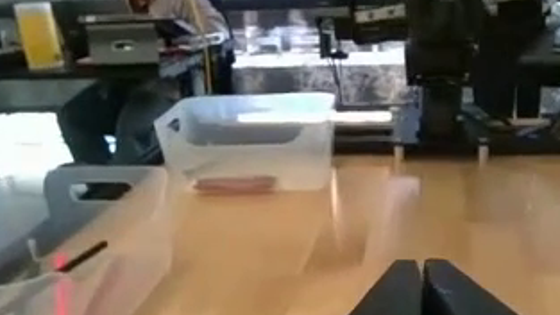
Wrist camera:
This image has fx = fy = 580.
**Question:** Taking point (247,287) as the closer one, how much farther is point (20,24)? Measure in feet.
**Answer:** 6.1

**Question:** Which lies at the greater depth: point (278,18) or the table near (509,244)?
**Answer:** point (278,18)

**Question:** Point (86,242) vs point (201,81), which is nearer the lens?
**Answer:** point (86,242)

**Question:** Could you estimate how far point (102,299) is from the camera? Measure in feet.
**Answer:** 1.4

